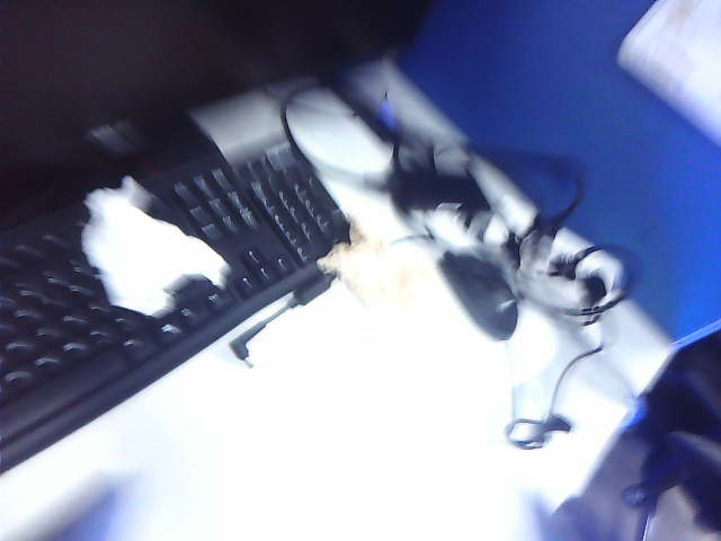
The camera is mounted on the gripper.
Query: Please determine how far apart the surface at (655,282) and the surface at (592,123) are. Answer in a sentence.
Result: The 3D distance between the surface at (655,282) and the surface at (592,123) comes to 21.8 centimeters.
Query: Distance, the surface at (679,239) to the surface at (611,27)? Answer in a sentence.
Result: Going straight from the surface at (679,239) to the surface at (611,27) covers 25.7 centimeters.
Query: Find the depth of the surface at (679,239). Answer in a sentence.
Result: The distance from the camera to the surface at (679,239) comes out to 61.4 centimeters.
